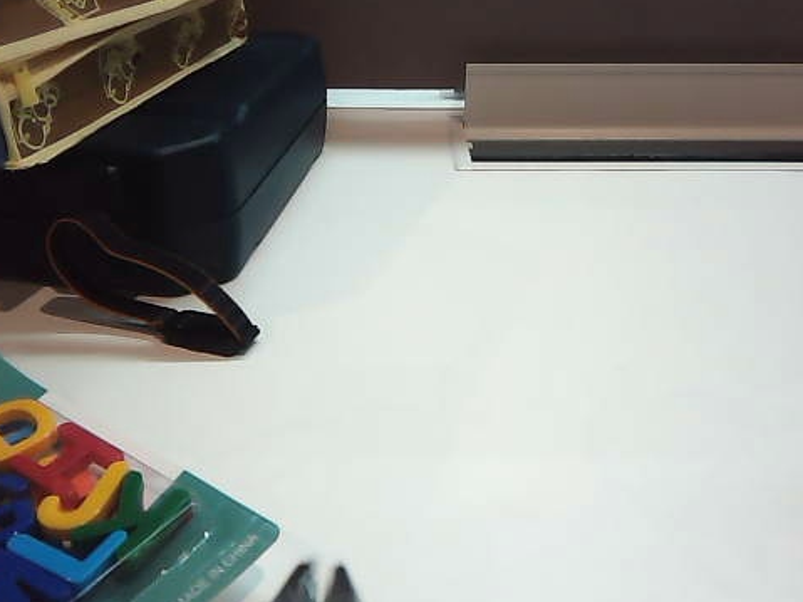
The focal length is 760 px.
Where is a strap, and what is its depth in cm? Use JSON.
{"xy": [89, 249], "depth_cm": 40.7}
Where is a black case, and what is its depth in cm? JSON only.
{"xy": [198, 168], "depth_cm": 40.5}
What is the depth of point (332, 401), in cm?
35.7
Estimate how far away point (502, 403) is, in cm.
35.8
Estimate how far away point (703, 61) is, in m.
0.70
